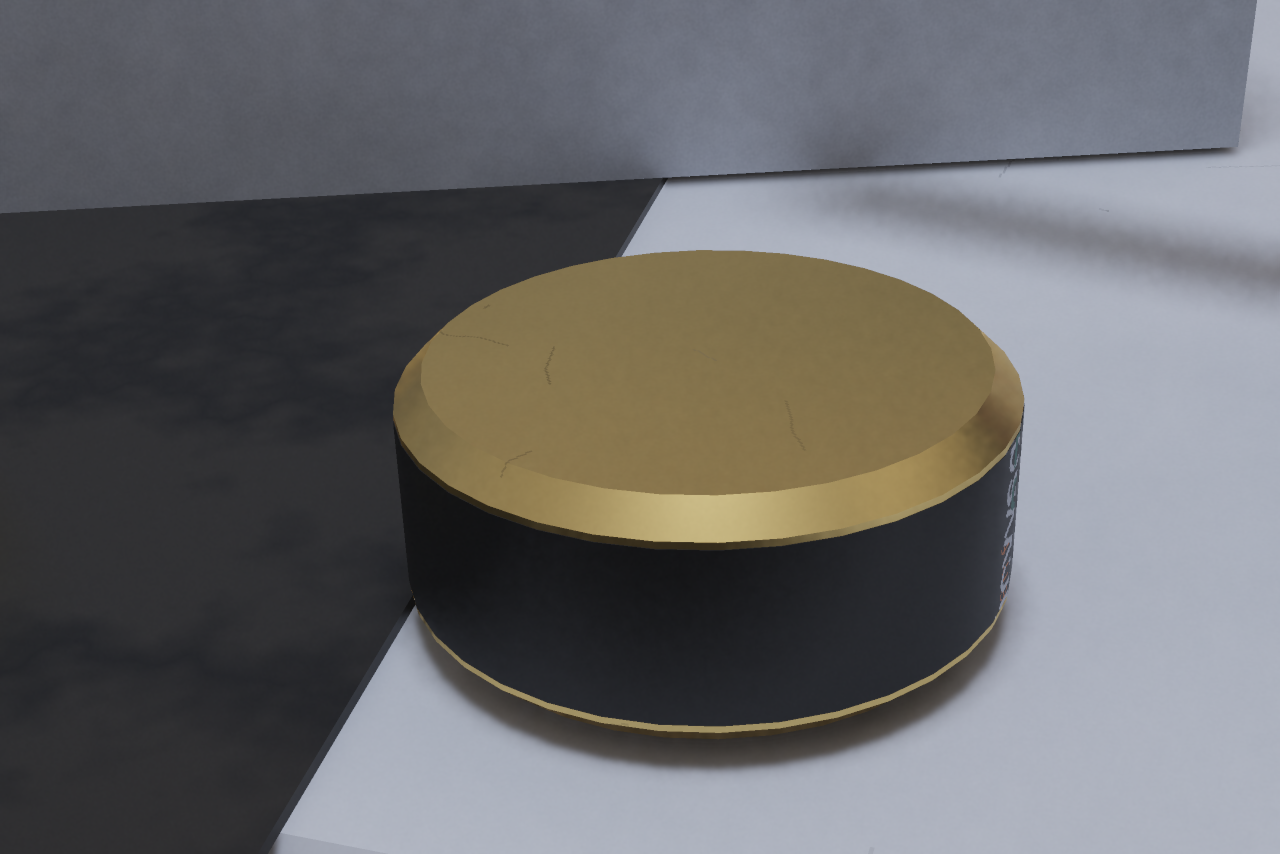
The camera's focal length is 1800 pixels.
**Question:** Compute the depth of point (x=469, y=212) in camera coordinates.
a) 39.5 centimetres b) 20.2 centimetres
**Answer:** a

**Question:** distance camera point (x=821, y=544)
a) 4.9 centimetres b) 10.1 centimetres c) 20.9 centimetres d) 2.4 centimetres
**Answer:** c

**Question:** Distance of point (x=667, y=417) from the lens?
a) 44.4 centimetres b) 11.6 centimetres c) 22.7 centimetres d) 87.0 centimetres
**Answer:** c

